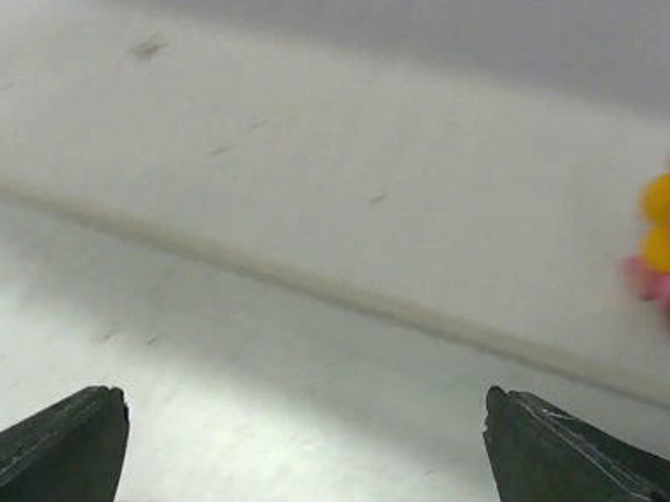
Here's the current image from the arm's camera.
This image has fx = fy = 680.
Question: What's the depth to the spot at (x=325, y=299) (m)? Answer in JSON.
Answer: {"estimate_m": 0.326}

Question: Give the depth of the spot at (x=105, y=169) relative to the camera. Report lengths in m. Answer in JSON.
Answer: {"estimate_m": 0.298}

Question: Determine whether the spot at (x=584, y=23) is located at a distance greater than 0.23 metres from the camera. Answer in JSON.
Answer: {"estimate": true}

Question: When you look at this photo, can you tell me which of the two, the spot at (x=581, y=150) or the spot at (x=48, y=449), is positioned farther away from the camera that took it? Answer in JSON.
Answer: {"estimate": "spot at (x=581, y=150)"}

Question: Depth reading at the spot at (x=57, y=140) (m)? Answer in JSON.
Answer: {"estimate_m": 0.310}

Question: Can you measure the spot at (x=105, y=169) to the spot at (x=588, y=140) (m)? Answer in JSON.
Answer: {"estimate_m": 0.204}

